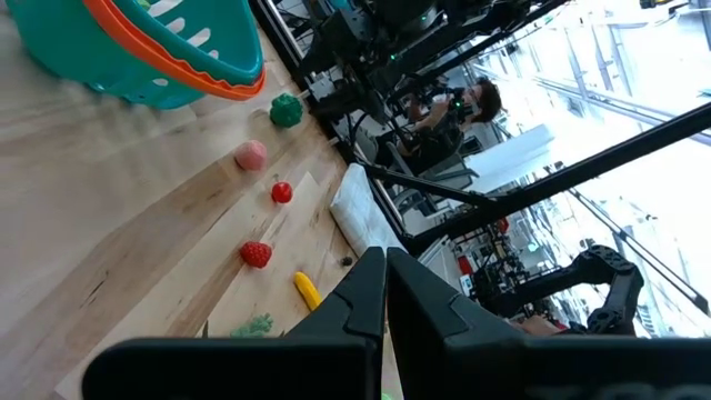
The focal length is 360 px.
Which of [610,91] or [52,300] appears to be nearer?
[52,300]

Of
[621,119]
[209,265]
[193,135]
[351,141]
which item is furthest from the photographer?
[621,119]

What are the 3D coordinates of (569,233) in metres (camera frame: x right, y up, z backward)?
(2.600, -0.376, -4.394)

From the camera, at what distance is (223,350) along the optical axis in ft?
0.110

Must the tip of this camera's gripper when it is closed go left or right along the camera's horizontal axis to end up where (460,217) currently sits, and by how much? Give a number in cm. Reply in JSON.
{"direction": "right", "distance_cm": 22.1}

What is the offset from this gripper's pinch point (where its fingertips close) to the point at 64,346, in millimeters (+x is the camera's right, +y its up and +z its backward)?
(-161, -55, -74)

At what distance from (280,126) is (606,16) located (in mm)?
4452

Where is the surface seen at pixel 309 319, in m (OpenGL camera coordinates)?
(-0.008, -0.020, -0.063)

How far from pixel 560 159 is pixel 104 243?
4685mm

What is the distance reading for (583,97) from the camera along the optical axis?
4.111m

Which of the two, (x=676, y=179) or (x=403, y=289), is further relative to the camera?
(x=676, y=179)

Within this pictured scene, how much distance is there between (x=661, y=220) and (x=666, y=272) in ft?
1.852

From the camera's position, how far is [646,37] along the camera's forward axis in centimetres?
333.3

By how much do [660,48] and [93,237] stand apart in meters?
4.405

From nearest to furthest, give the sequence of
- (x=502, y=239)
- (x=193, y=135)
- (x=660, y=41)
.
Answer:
(x=193, y=135), (x=660, y=41), (x=502, y=239)

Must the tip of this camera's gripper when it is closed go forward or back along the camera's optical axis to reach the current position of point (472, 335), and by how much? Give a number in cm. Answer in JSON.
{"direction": "back", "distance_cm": 5.2}

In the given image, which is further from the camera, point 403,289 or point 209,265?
point 209,265

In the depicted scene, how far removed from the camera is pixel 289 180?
49.5 cm

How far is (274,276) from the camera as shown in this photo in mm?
368

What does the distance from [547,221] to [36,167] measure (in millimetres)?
5035

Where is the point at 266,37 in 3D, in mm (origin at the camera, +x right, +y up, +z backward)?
(-176, 318, -687)

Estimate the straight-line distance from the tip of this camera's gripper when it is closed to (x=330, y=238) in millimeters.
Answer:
421

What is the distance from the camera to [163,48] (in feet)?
0.711

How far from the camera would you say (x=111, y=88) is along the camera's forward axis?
0.257 meters

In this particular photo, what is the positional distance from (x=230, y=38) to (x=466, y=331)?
35.3 centimetres

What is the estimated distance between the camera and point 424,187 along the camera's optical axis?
0.785 meters

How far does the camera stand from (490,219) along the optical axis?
79.3 cm
